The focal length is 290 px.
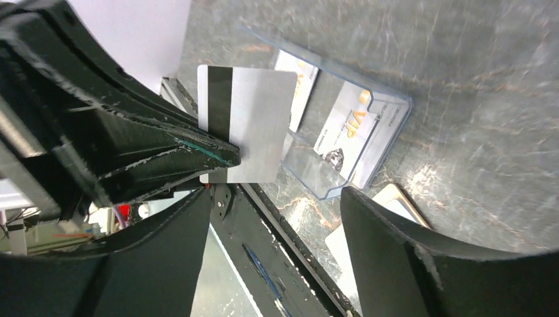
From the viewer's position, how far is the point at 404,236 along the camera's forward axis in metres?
0.083

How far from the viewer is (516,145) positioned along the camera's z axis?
0.180 metres

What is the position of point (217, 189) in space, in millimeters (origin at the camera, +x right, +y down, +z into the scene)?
(-103, 51, 483)

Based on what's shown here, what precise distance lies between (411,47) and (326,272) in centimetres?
23.5

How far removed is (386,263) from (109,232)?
1.505m

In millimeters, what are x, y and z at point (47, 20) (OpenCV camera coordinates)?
(-102, -61, 125)

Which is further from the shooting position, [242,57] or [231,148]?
[242,57]

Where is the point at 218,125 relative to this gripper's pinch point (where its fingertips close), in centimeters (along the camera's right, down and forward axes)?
(-3.5, -3.7, 2.2)

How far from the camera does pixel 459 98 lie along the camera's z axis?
0.668 feet

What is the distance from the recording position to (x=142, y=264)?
0.075 meters

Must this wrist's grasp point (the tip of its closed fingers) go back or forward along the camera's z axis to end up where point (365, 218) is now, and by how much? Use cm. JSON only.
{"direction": "back", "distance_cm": 4.1}

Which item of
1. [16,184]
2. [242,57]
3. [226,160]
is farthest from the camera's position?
[242,57]

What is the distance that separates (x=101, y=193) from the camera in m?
0.155

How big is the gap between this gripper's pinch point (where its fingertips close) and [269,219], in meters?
0.259

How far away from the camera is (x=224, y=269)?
489 millimetres

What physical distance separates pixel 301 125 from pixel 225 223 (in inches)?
9.17

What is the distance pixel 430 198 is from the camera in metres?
0.223

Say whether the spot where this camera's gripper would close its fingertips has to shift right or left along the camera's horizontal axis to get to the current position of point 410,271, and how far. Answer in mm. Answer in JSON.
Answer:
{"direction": "right", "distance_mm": 35}

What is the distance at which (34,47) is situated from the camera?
11.0 cm

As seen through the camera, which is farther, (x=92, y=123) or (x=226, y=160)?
(x=226, y=160)

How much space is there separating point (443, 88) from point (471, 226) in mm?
102

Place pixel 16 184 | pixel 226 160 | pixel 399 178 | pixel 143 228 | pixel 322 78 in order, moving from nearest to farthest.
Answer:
pixel 143 228 < pixel 16 184 < pixel 226 160 < pixel 399 178 < pixel 322 78

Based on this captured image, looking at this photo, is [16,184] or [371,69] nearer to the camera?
[16,184]

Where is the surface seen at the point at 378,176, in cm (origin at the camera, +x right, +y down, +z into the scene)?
(9.0, 1.5, 25.7)

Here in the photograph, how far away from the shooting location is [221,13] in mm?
462

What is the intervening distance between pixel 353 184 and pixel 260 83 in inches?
6.26

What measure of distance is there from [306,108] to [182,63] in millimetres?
385
